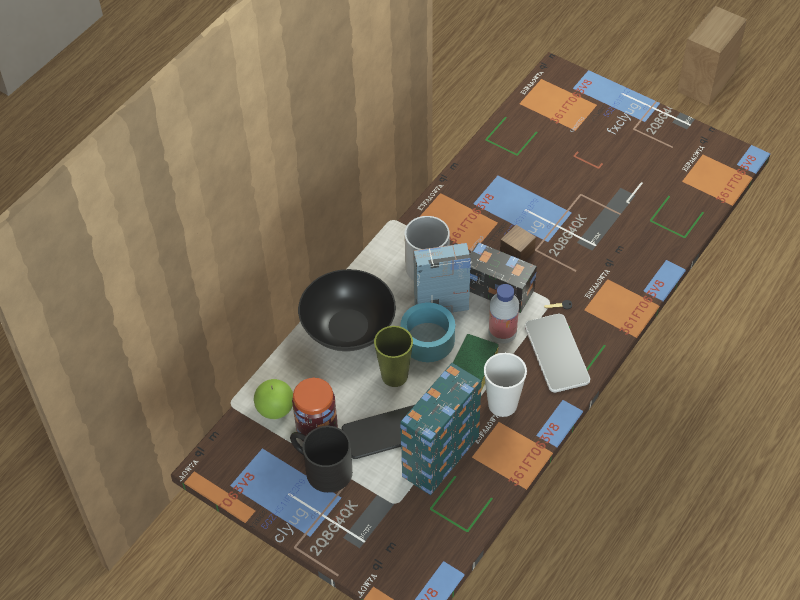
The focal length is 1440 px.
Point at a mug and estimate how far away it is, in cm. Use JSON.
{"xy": [326, 457], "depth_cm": 247.1}
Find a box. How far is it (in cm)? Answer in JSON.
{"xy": [440, 428], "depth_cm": 229.5}
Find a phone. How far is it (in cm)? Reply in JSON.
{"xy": [375, 433], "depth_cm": 249.3}
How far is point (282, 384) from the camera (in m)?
2.495
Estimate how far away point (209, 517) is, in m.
3.219
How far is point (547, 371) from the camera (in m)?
2.562
